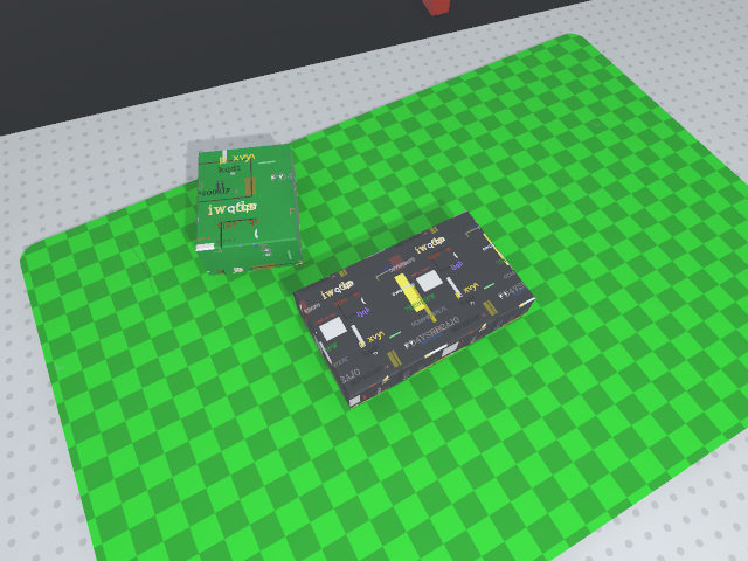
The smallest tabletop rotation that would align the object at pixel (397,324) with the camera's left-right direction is 29 deg.
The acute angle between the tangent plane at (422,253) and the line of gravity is 90 deg.
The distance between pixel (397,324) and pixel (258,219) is 0.093 m.
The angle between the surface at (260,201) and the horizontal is 0 deg.
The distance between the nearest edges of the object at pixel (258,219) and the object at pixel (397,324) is 0.023 m.
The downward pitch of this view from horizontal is 62 deg.
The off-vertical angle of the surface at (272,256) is 0 deg.
